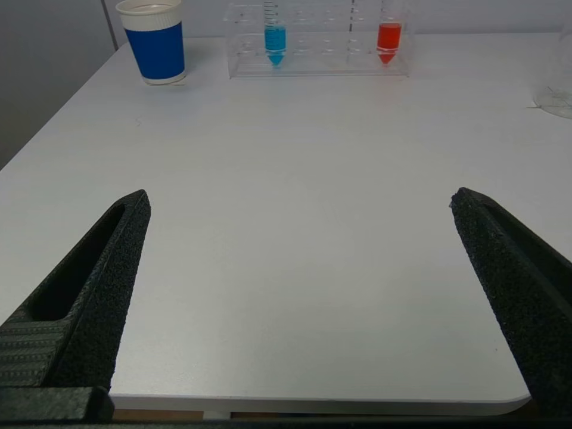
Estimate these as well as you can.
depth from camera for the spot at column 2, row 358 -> ~0.064 m
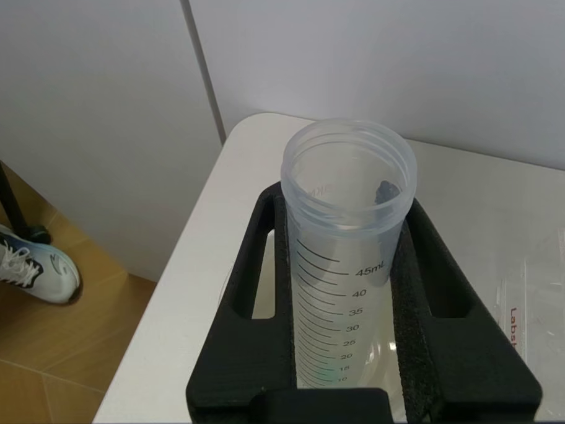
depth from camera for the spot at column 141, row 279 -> ~1.060 m
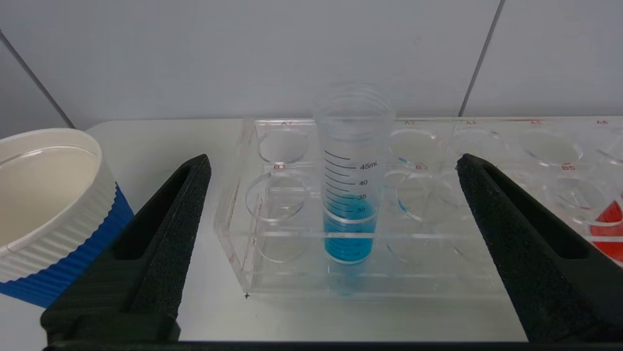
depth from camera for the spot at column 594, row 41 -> ~0.261 m
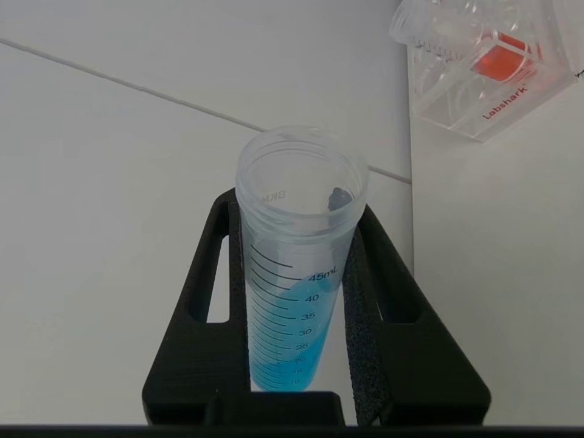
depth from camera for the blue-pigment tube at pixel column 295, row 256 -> ~0.104 m
